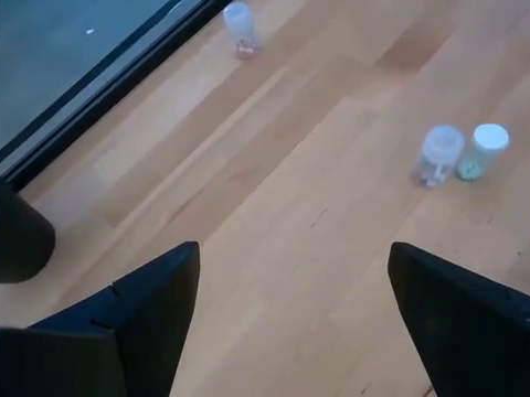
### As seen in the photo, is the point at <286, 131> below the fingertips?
No.

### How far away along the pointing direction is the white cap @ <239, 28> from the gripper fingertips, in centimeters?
About 38.8cm, forward only.

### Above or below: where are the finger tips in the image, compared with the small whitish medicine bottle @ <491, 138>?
The finger tips appear below the small whitish medicine bottle @ <491, 138> in the image.

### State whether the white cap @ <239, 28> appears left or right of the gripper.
left

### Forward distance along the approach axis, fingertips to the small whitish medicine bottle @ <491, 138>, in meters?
Looks like 0.206m.

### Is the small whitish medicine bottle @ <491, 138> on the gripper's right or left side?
Looks like right.

